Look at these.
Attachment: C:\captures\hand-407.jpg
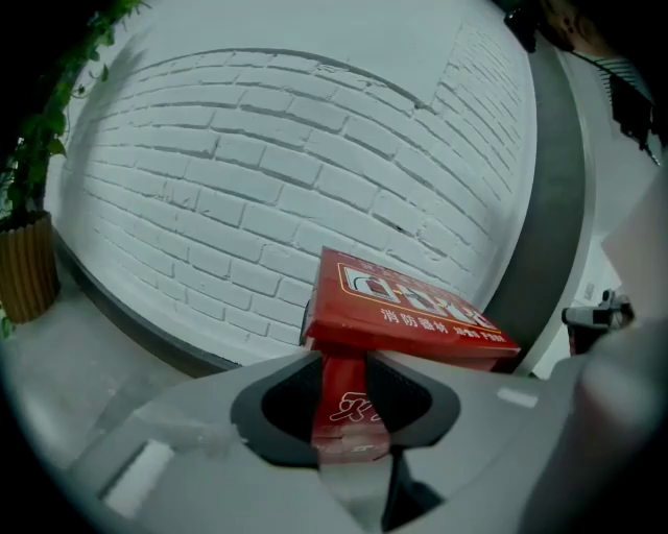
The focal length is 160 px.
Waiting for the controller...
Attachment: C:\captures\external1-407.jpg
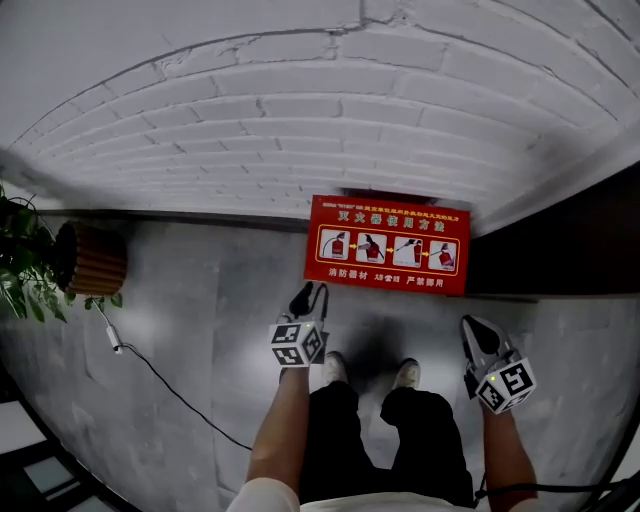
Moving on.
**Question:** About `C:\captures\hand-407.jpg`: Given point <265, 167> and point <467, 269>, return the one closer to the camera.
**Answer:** point <265, 167>

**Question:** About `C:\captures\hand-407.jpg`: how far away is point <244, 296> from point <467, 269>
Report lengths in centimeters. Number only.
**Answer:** 61.5

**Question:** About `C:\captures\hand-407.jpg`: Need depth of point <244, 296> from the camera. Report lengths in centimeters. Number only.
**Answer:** 34.7

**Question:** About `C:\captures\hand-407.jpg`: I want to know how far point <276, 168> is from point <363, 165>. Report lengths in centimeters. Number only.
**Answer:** 17.2

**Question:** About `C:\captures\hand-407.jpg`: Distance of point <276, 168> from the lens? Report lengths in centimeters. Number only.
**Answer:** 26.3

